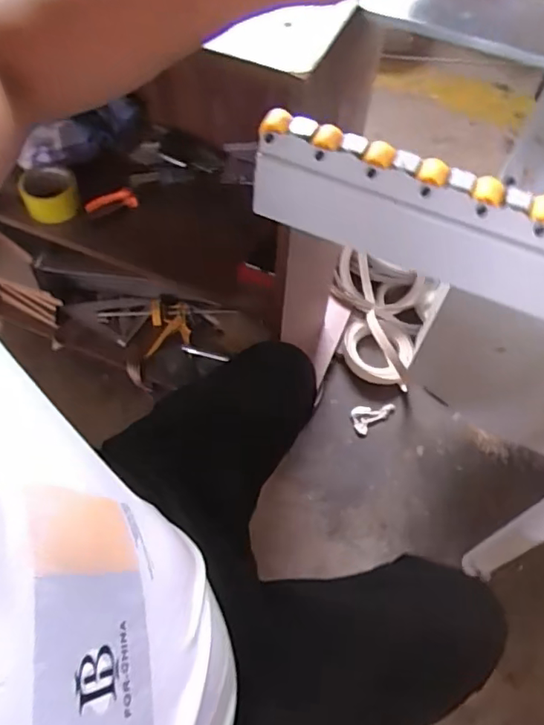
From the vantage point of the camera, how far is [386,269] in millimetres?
1412

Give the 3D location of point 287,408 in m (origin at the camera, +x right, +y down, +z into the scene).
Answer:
(0.022, 0.065, 0.772)

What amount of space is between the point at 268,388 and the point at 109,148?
1.842 ft

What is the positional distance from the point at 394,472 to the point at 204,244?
66.4 cm

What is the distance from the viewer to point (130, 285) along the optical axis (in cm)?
124.5

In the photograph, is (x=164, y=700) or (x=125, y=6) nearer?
(x=164, y=700)

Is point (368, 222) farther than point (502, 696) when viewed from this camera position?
No

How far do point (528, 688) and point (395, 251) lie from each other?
0.950 metres

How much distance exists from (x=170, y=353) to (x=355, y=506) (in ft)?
1.770

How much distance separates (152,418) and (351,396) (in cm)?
67.9

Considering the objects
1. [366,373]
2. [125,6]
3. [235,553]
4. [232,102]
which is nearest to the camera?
[125,6]

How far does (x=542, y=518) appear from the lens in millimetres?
776

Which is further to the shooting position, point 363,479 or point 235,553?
point 363,479

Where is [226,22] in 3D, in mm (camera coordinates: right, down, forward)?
(-38, -284, 456)

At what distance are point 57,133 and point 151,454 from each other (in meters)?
0.579

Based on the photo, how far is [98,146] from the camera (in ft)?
3.253

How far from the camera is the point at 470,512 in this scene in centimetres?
118.4

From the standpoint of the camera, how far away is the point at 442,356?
1.035m

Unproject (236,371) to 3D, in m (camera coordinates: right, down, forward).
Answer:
(-0.050, 0.012, 0.769)

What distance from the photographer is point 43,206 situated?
916 millimetres

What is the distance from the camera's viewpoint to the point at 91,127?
3.132ft

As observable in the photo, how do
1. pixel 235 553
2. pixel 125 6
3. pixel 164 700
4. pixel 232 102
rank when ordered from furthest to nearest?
pixel 232 102 > pixel 235 553 > pixel 125 6 > pixel 164 700

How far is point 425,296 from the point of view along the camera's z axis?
141.3cm
